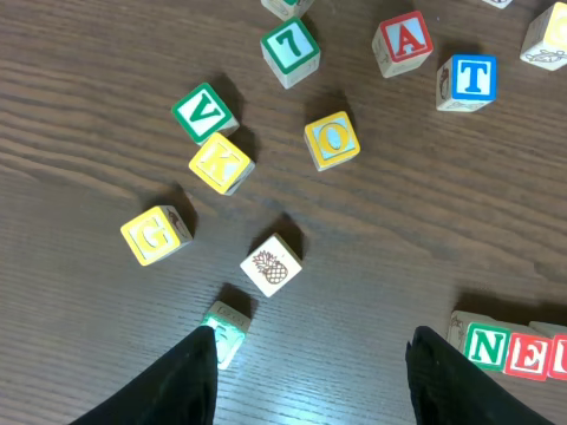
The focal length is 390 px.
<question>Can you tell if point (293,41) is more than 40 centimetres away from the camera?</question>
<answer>No.</answer>
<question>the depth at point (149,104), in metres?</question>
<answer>0.286 metres.</answer>
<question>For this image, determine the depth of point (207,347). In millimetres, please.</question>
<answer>88 millimetres.</answer>
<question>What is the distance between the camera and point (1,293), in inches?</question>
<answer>11.5 inches.</answer>
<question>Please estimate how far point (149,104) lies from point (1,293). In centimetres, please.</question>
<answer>17.5 centimetres.</answer>
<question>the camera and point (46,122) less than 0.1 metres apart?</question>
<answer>No.</answer>
